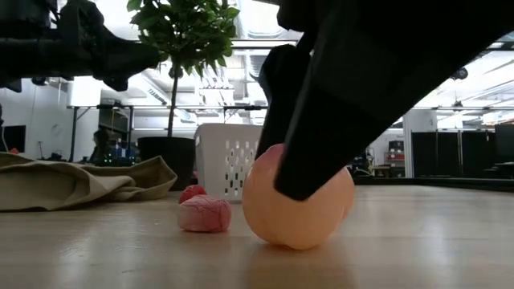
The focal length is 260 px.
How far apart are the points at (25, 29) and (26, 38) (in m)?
0.028
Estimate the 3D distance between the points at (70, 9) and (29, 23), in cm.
12.8
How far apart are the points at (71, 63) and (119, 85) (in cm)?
9.3
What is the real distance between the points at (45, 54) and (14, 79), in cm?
6.6
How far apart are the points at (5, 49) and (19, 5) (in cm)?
6.9
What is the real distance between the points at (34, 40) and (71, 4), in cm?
10.2
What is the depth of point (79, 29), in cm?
31.0
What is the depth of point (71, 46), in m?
0.311
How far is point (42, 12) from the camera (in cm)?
38.8
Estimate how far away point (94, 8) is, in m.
0.406
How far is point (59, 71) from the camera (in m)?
0.377
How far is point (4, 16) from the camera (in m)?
0.358
